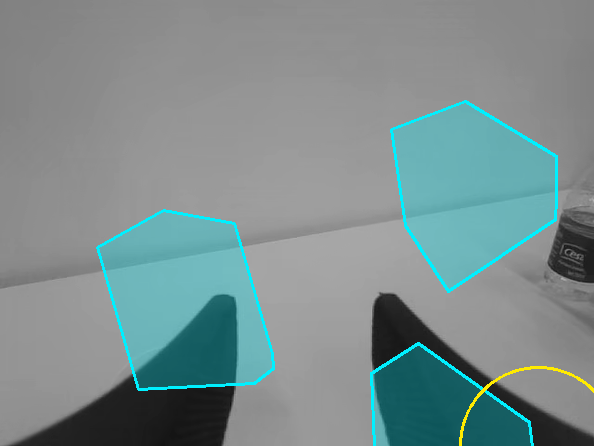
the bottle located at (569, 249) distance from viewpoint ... 0.470 metres
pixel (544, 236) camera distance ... 0.656 metres
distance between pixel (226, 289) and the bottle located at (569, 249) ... 0.360 metres
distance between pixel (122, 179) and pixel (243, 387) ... 0.277 metres
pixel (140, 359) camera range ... 0.290 metres
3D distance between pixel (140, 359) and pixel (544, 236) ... 0.583 metres
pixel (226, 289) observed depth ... 0.502 metres
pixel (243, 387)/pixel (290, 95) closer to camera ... pixel (243, 387)
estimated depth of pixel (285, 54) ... 0.527 metres
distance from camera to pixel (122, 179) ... 0.519 metres
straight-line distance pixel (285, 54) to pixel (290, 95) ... 0.048 metres
